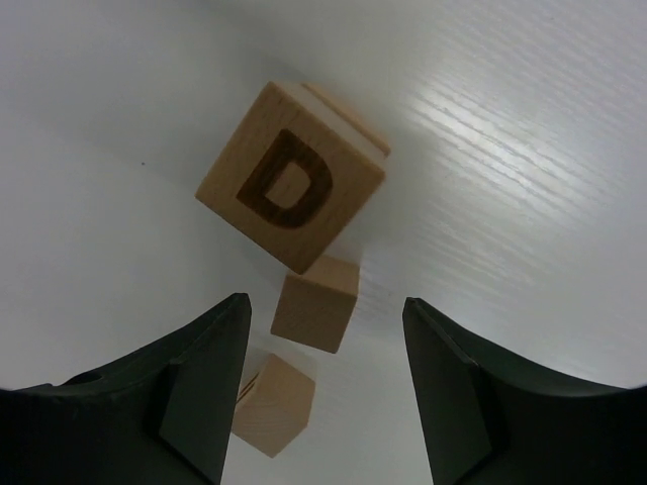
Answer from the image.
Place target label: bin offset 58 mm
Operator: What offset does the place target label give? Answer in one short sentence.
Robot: The label gives an offset of 58 mm.
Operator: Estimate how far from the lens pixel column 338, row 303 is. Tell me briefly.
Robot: Seen from the camera, pixel column 338, row 303 lies at a depth of 159 mm.
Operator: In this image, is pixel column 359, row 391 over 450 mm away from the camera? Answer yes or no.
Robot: No
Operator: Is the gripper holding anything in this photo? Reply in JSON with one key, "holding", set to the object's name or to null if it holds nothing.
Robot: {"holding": null}
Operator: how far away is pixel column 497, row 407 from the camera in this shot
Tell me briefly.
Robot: Pixel column 497, row 407 sits 64 mm from the camera.
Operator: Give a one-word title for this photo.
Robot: Blocks
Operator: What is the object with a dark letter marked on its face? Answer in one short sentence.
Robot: It is a wooden block with the letter D on it.
